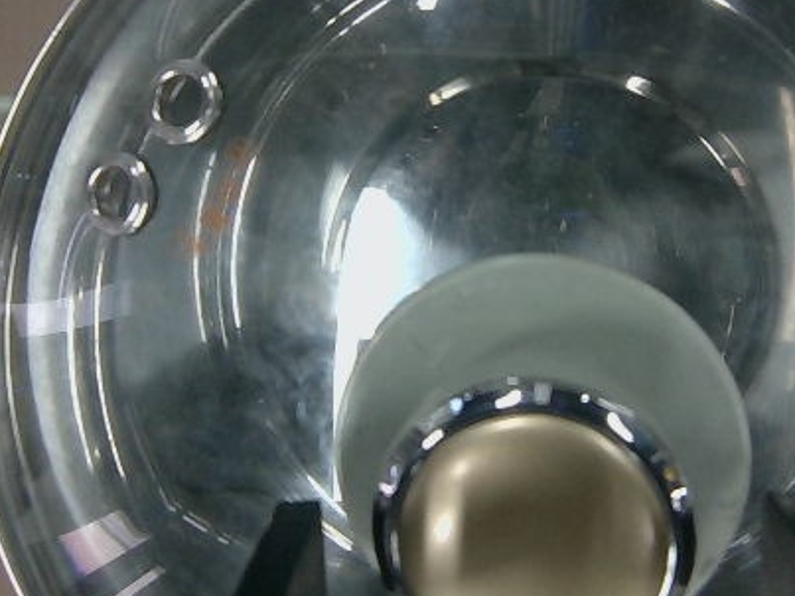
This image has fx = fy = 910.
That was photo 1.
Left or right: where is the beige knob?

right

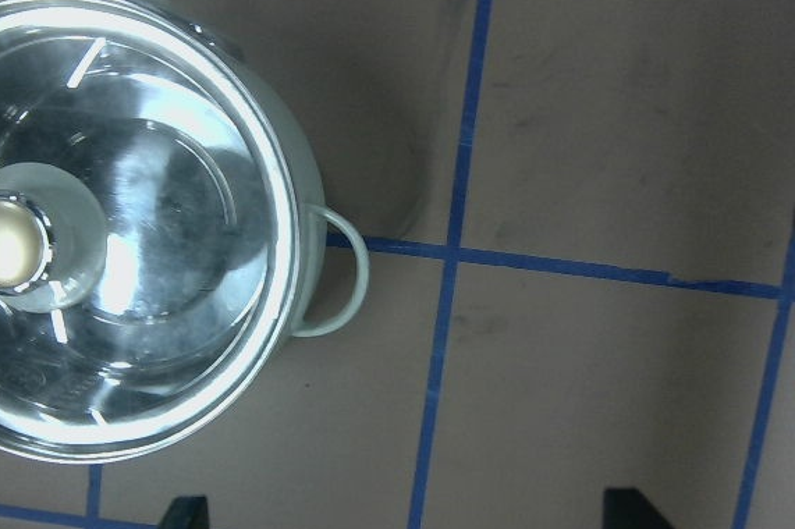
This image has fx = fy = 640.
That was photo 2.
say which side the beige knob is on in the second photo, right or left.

left

